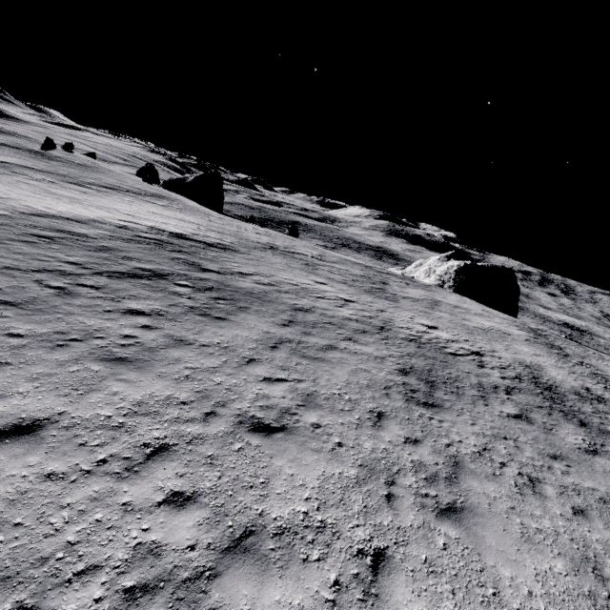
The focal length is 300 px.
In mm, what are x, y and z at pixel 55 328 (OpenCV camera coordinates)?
(-6506, 610, 7961)

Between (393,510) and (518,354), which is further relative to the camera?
(518,354)

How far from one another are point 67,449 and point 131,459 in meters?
1.01

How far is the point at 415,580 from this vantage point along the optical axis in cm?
474

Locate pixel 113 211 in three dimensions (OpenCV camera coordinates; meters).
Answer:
(-14.36, -7.06, 22.92)

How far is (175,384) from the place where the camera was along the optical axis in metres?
7.36

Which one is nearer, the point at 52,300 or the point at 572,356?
the point at 52,300

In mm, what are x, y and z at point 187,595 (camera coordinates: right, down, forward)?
(-1456, 3591, 3773)

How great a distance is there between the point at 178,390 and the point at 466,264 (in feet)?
139

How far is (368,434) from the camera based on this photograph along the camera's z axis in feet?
25.6

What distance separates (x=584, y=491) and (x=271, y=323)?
10.8 m

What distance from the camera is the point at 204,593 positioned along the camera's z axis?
3.84m

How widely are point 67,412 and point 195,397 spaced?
2.38 m

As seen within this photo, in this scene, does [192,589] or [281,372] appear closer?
[192,589]

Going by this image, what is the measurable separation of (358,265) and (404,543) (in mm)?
30212

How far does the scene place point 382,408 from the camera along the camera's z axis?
9.12m

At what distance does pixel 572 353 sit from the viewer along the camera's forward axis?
24062 mm

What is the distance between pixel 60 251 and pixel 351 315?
13732 millimetres

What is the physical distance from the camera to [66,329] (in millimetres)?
8055

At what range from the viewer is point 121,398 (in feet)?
21.1

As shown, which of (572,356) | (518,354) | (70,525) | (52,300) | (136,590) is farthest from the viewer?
(572,356)

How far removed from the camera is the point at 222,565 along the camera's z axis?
13.7 feet

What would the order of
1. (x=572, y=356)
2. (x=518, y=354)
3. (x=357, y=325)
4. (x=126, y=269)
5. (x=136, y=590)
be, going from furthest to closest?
(x=572, y=356), (x=518, y=354), (x=357, y=325), (x=126, y=269), (x=136, y=590)
